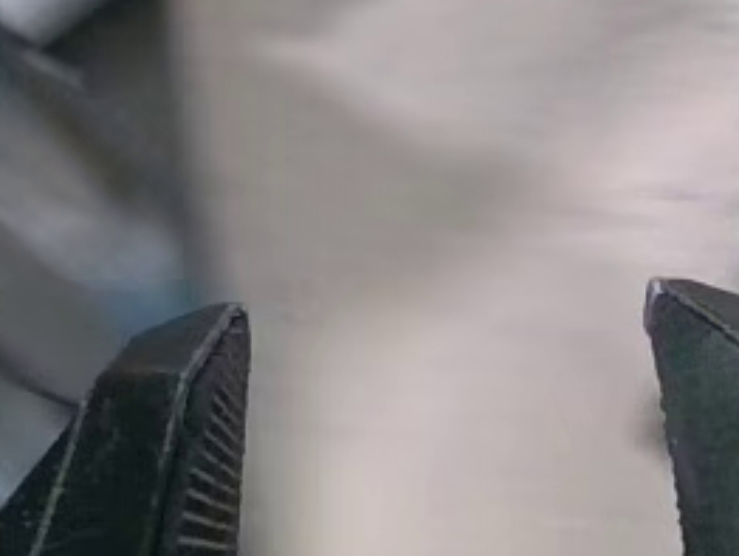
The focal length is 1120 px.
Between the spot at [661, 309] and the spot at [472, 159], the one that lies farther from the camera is the spot at [472, 159].
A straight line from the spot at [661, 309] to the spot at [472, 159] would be 14.0 cm long.
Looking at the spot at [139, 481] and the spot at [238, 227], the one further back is the spot at [238, 227].
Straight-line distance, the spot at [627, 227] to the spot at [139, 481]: 15.3 cm.
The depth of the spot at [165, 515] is 6.7 cm.
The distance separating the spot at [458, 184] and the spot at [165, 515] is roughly 17.4 cm.
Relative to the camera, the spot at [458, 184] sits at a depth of 23.5 cm.
